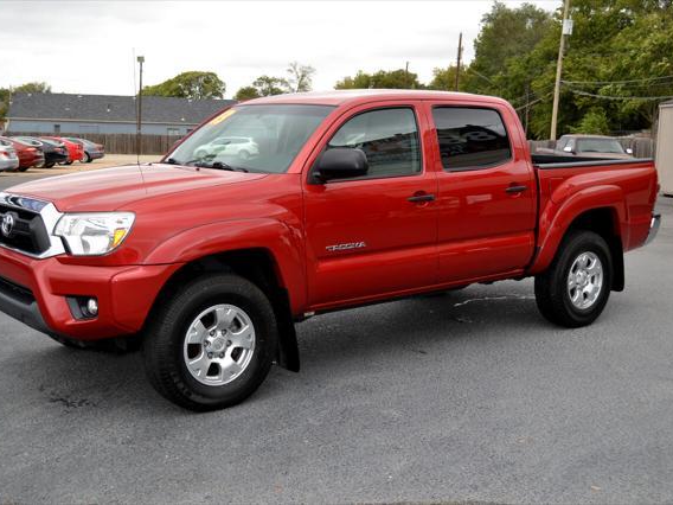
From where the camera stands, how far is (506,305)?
26.2ft

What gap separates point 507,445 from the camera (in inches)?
175

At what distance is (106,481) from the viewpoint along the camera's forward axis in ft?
12.9

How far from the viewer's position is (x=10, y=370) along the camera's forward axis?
5690 mm

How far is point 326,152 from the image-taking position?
5.18 metres

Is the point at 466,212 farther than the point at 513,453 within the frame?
Yes

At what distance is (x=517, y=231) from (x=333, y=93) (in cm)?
179

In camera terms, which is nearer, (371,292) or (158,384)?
(158,384)

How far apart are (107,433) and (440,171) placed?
2.89 meters

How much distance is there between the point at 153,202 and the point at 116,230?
27 cm

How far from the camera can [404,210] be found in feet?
18.5

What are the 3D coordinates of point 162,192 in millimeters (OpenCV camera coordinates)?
(-1006, -347, 4776)

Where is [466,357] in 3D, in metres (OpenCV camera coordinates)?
(0.97, 0.78, 6.19)

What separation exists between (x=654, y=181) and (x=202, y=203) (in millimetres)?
4626

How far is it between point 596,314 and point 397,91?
2.75m

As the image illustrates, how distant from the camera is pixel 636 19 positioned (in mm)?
54195

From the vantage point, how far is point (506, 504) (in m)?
3.76

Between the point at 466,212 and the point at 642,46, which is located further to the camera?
the point at 642,46

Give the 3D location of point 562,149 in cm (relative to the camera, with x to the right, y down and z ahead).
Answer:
(656, -298, 2412)

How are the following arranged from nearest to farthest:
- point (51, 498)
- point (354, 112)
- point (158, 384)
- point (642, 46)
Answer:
point (51, 498) < point (158, 384) < point (354, 112) < point (642, 46)

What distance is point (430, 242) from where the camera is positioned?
231 inches

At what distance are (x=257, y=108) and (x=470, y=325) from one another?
268 centimetres

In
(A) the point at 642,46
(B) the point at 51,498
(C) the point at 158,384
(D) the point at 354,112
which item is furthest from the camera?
(A) the point at 642,46
